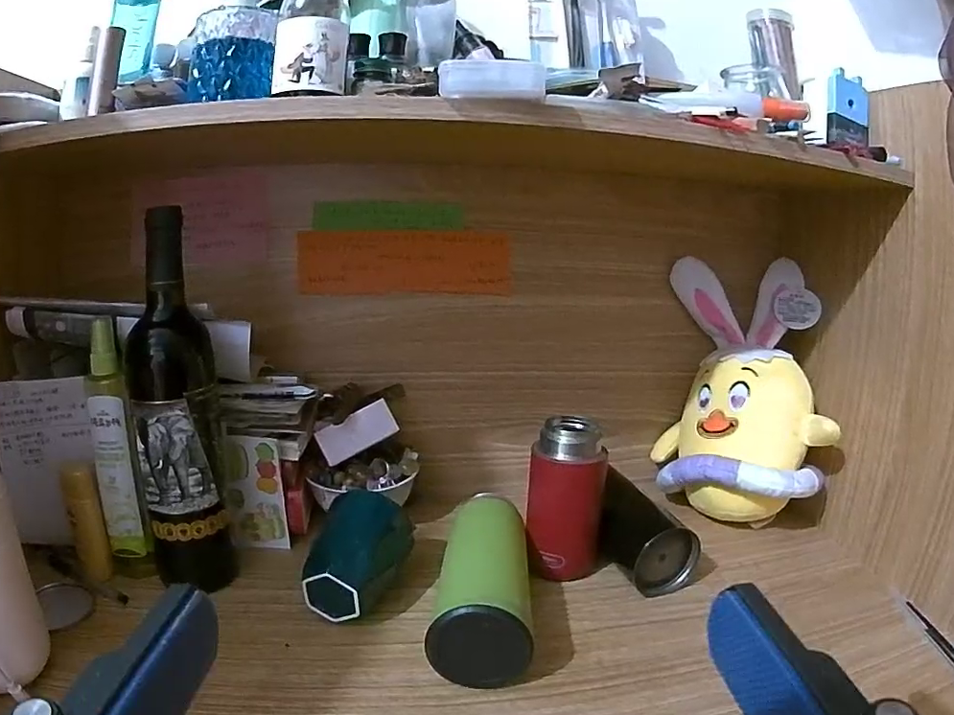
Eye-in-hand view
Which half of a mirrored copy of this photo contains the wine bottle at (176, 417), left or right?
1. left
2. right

2.

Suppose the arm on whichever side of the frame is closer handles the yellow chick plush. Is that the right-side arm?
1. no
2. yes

2.

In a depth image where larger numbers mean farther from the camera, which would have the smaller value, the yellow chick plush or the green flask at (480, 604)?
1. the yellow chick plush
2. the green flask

2.

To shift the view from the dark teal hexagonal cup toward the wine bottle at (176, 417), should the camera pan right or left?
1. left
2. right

1.

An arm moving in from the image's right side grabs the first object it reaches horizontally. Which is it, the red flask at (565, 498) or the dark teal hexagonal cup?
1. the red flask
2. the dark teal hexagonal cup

1.

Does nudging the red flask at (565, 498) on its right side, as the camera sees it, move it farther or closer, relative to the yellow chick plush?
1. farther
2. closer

1.

